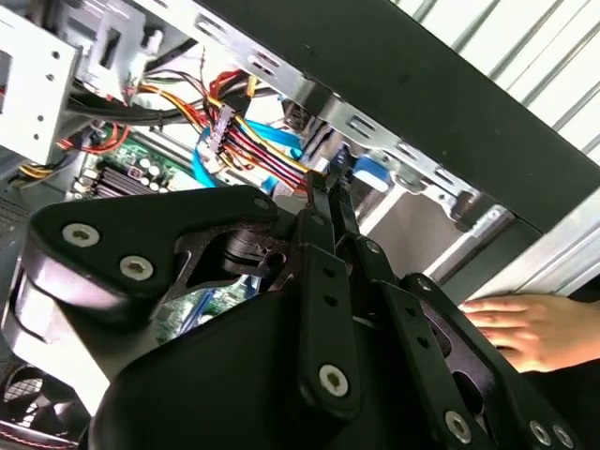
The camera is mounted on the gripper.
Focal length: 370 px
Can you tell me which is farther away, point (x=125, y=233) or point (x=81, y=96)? point (x=81, y=96)
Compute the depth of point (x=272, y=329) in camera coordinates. about 78 millimetres
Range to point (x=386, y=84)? about 143 millimetres
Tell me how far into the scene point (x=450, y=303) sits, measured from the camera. about 117 millimetres
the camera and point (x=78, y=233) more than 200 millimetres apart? no
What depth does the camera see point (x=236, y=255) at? about 109 millimetres
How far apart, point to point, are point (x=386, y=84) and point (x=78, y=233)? about 119 millimetres
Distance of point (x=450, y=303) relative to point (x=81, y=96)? about 224 millimetres
